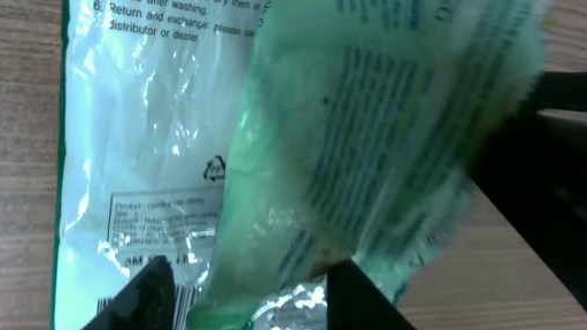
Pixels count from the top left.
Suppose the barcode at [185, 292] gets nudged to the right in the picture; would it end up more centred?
yes

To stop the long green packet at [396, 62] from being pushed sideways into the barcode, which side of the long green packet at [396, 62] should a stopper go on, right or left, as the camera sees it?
left

